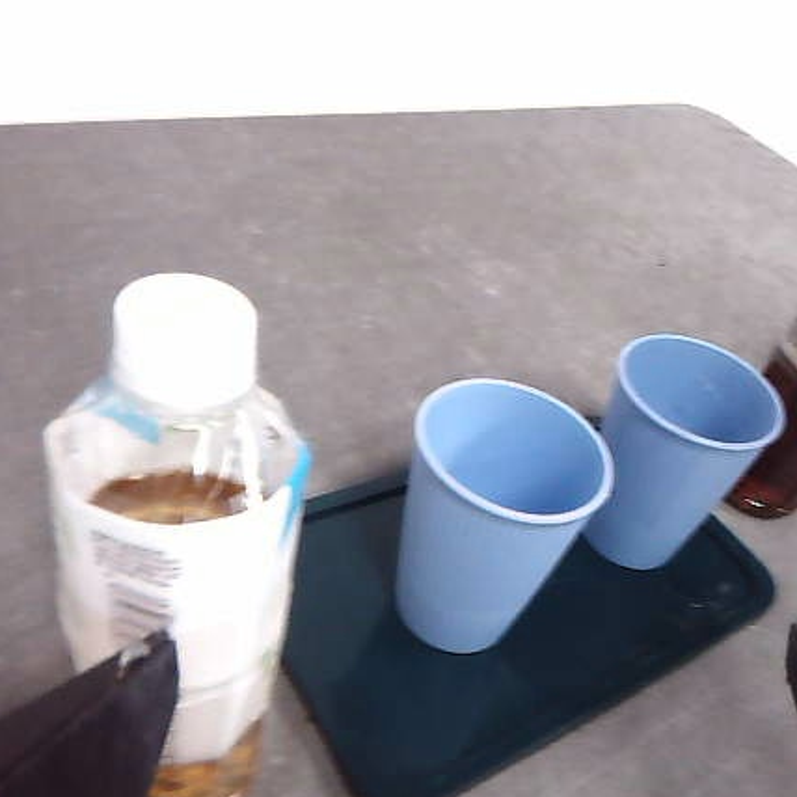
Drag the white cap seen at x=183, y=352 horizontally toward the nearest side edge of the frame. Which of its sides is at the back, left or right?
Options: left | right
right
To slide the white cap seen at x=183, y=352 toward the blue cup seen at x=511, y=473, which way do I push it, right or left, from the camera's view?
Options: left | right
right
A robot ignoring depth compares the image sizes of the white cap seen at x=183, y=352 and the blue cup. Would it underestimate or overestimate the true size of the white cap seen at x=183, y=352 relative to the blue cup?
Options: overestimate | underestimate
overestimate
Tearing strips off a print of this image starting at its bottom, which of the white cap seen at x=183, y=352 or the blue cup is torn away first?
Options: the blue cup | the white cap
the blue cup
